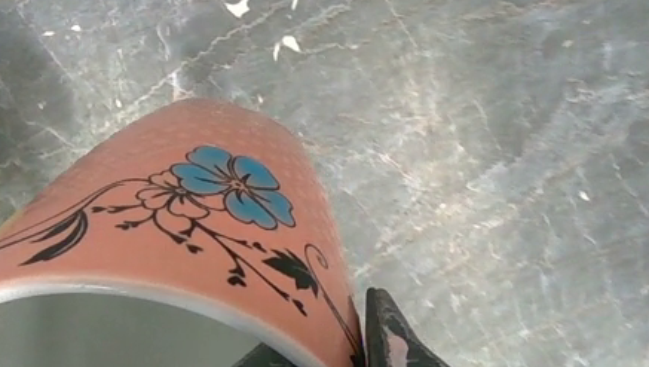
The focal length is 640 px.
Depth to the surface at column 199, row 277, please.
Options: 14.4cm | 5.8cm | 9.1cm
9.1cm
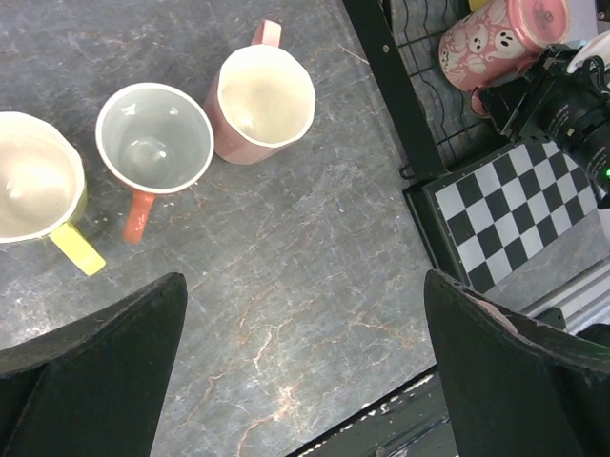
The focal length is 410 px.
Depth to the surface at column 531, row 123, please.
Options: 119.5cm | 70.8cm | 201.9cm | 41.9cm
41.9cm
